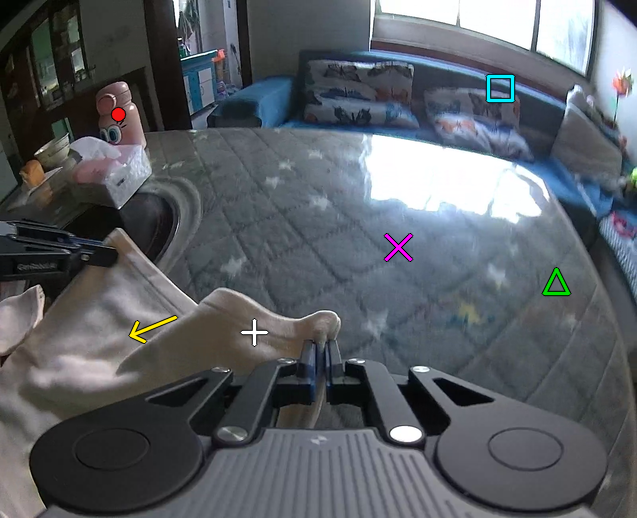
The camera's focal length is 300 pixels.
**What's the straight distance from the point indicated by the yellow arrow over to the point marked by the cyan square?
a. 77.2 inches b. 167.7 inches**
a. 77.2 inches

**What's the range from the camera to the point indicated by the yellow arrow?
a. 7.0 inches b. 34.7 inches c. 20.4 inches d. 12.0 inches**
a. 7.0 inches

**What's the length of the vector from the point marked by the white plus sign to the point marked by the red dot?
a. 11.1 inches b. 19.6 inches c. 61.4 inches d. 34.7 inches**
b. 19.6 inches

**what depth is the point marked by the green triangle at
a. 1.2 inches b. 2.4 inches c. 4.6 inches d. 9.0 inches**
d. 9.0 inches

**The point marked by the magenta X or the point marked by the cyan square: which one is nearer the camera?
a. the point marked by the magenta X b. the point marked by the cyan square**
a. the point marked by the magenta X

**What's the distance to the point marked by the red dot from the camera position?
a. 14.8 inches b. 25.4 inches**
a. 14.8 inches

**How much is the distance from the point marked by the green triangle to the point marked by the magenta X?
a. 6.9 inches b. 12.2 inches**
a. 6.9 inches

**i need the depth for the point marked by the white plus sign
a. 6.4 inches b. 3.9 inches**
a. 6.4 inches

